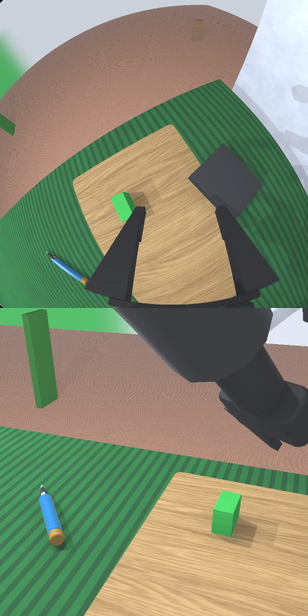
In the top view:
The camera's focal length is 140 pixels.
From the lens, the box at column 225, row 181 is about 9 inches away.
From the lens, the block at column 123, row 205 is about 9 inches away.
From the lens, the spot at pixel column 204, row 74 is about 53 inches away.
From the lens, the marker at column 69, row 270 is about 8 inches away.
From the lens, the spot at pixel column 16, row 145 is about 56 inches away.
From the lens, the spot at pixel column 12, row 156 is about 54 inches away.
